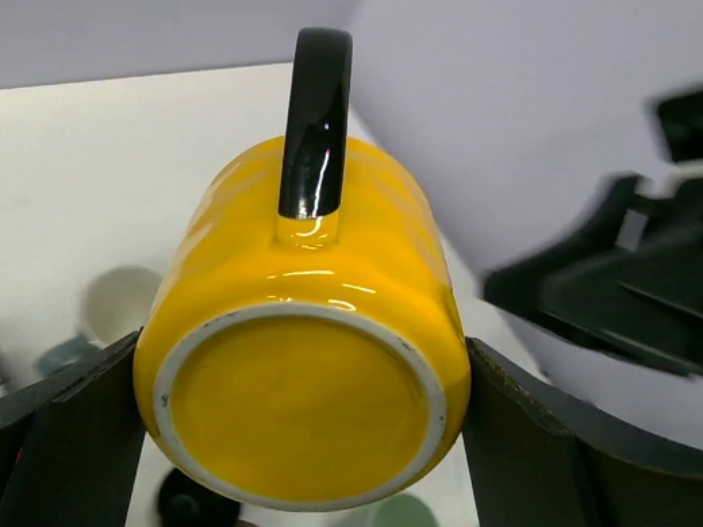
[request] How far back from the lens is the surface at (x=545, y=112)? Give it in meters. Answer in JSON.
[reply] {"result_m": 0.719}
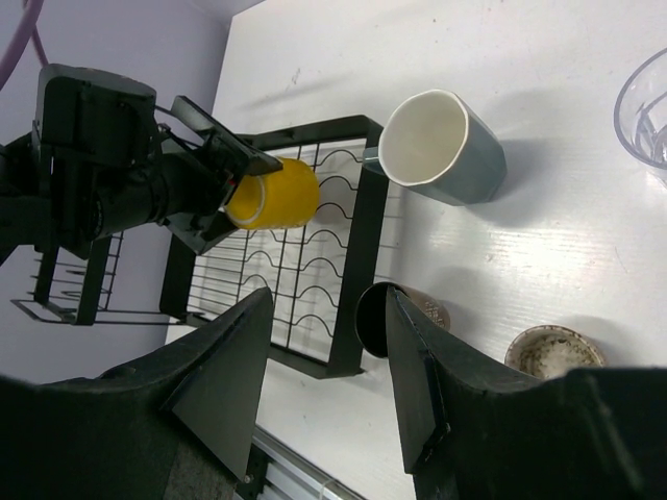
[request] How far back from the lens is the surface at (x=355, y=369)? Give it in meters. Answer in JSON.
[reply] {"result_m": 0.443}
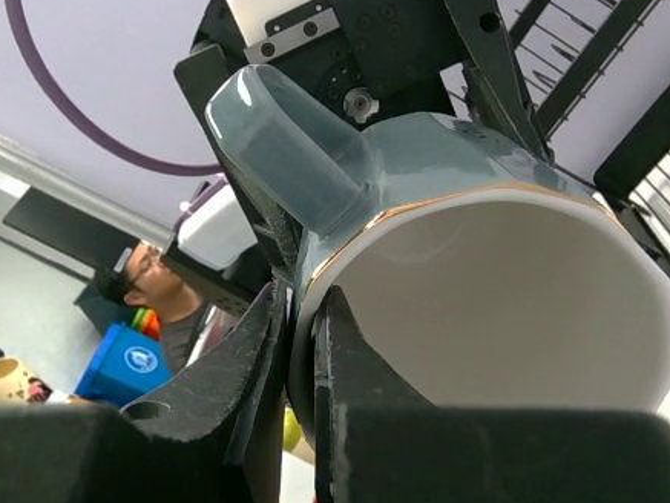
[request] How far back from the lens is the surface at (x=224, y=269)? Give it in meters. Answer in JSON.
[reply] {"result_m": 0.592}
